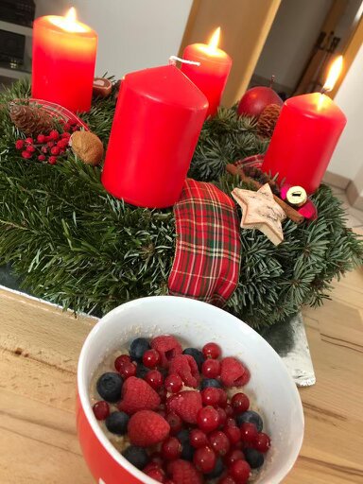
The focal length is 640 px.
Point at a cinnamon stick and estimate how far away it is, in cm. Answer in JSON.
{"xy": [276, 198], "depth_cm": 47.8}
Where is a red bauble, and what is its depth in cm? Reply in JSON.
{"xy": [257, 100], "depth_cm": 63.2}
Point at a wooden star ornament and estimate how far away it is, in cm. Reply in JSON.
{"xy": [261, 212], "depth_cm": 45.3}
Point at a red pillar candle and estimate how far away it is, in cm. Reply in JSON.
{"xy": [153, 137], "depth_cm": 41.5}
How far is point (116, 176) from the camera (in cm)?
43.8
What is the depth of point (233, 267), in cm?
45.0
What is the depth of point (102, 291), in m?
0.45
